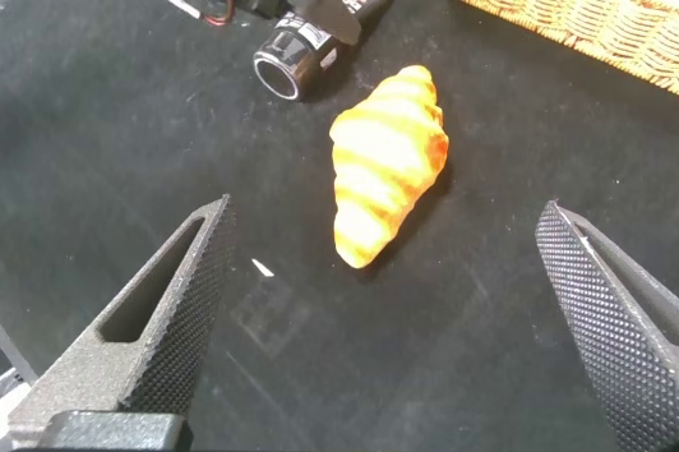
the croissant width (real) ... 0.077 meters
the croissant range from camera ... 0.271 meters
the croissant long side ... 0.117 meters
